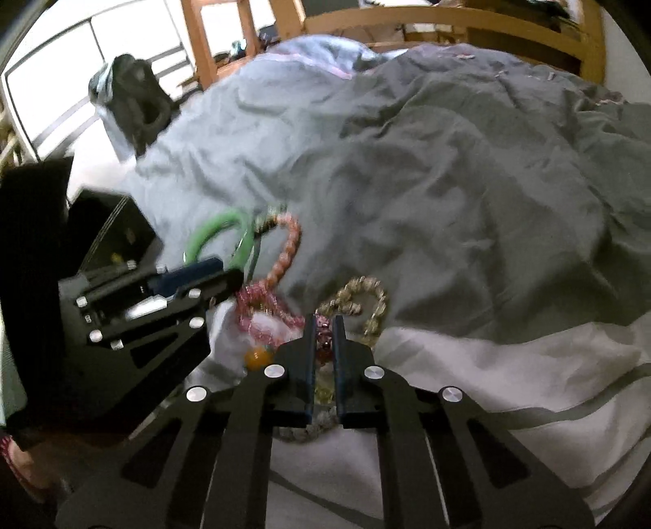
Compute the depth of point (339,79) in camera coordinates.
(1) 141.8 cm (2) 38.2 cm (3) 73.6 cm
(2)
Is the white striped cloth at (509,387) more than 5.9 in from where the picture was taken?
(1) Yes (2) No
(2)
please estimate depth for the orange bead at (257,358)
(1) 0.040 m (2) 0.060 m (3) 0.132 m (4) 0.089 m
(3)
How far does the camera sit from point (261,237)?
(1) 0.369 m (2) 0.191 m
(2)
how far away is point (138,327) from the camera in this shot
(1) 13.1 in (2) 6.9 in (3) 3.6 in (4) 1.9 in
(3)
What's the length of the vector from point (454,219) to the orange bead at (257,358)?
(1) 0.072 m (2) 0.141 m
(2)
